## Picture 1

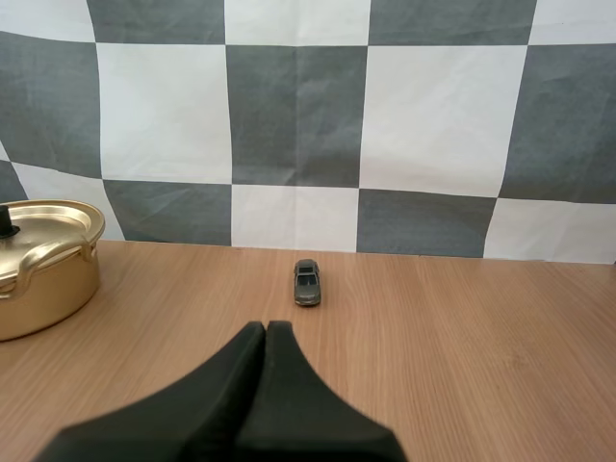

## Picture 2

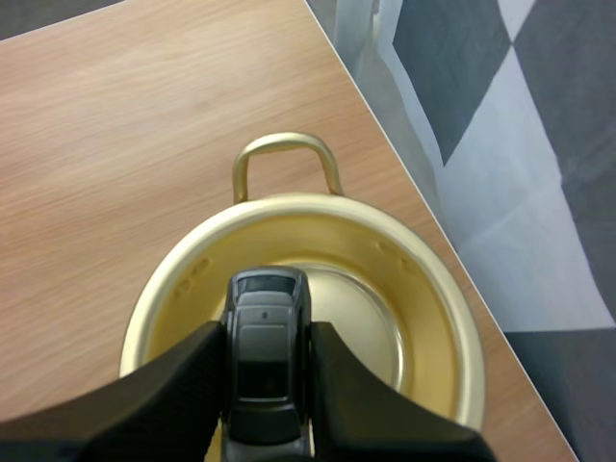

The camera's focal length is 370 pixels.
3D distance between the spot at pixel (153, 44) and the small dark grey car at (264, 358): 302 millimeters
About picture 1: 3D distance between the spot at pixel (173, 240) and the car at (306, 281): 203 millimeters
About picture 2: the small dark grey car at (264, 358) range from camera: 104 millimeters
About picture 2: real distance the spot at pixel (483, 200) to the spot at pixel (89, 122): 297 millimeters
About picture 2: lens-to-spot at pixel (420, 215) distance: 259 millimeters
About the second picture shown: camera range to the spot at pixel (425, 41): 306 millimeters
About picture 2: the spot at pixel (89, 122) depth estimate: 284 millimeters
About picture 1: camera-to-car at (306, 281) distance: 377 millimeters
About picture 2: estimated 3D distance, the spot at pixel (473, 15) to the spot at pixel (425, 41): 76 millimeters
